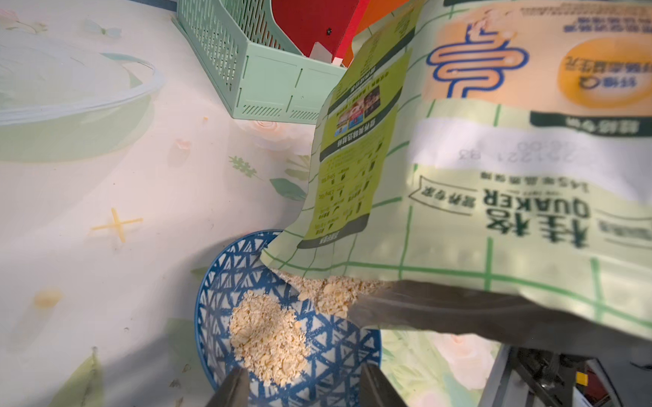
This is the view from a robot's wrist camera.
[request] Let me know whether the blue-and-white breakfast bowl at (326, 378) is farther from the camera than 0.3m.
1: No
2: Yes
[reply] 1
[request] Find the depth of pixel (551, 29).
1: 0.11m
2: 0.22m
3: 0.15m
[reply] 1
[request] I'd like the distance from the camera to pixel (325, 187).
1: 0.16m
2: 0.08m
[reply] 1
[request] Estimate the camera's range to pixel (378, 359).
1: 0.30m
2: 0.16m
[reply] 2
